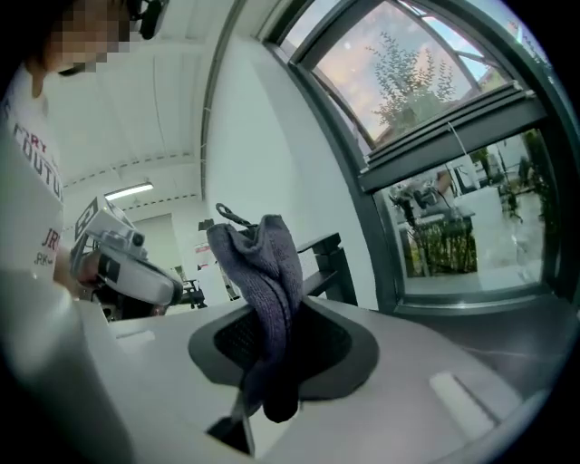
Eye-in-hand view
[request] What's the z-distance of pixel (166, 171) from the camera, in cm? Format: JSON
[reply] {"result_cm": 220.6}
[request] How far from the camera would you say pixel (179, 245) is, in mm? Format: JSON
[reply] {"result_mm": 3321}
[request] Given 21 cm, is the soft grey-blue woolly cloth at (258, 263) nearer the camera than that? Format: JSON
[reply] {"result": true}
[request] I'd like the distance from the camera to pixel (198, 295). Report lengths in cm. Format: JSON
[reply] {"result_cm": 177.7}
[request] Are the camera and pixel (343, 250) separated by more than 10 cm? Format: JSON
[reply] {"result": true}
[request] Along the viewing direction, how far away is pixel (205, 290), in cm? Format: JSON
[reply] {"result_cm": 137.2}
